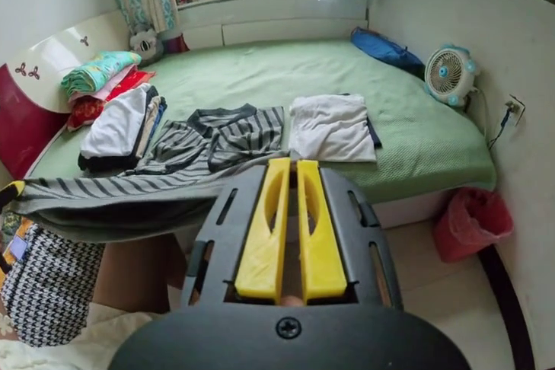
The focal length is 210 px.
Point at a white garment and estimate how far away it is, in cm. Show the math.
Location: (329, 128)
Endpoints: (291, 128), (368, 128)
Size in the image = 368 - 291 = 77 px
Actual size ≈ 25.9 cm
Distance from the camera = focal length * actual size / size in the image = 210 * 25.9 / 77 = 70.6 cm
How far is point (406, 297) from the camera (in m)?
0.743
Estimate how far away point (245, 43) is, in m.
1.733
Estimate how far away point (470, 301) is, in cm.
66.9
